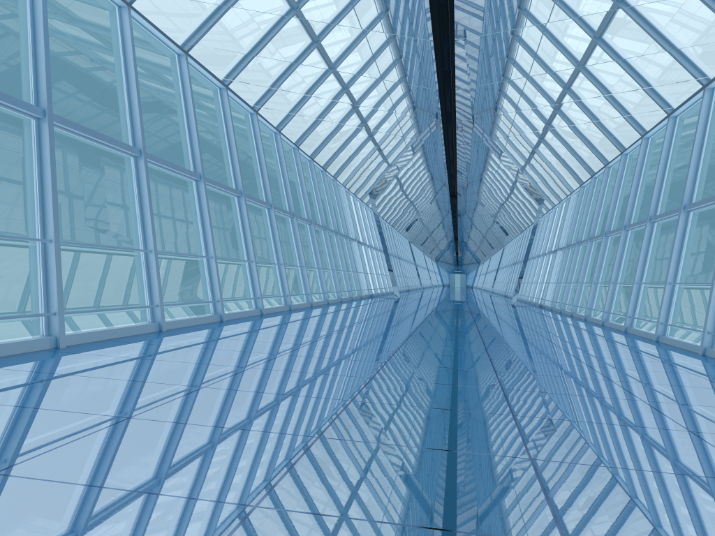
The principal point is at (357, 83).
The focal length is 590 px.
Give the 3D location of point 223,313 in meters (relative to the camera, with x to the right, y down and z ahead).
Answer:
(-2.09, 3.56, 9.18)

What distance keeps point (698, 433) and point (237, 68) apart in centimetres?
887

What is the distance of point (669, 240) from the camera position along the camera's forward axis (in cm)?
2477

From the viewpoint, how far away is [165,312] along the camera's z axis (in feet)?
102

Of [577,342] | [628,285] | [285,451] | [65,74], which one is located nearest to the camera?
[285,451]

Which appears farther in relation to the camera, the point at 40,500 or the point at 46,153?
the point at 46,153

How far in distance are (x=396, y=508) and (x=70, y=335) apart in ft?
15.4

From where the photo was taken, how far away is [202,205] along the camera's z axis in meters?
9.79

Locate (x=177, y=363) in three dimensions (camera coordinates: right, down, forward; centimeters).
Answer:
(-148, 231, 488)

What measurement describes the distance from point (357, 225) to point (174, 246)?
12.1 meters

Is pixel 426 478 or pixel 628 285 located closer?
pixel 426 478

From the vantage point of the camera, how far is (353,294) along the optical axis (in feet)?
109

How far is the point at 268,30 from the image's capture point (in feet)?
27.5

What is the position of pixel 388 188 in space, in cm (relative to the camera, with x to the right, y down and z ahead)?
(119, 400, 2255)

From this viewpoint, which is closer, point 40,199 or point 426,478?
point 426,478

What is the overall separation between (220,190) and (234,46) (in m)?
2.98

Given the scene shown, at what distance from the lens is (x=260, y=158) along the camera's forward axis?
46.3 feet

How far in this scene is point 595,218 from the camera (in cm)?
1809

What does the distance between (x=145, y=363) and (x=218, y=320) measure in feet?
14.6

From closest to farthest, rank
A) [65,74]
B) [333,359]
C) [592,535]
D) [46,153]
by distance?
1. [592,535]
2. [333,359]
3. [46,153]
4. [65,74]

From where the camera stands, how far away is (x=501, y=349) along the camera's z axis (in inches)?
289

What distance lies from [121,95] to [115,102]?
1.90ft

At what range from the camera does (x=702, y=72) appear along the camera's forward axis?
10.1 m
